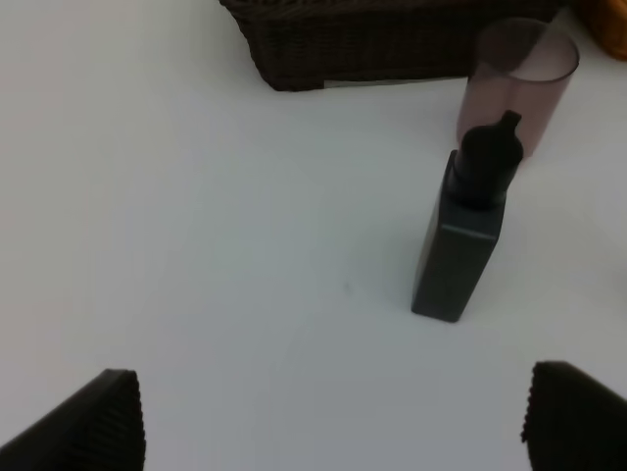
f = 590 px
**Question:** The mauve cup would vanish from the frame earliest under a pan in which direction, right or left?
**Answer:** left

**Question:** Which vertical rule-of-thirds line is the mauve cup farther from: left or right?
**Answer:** left

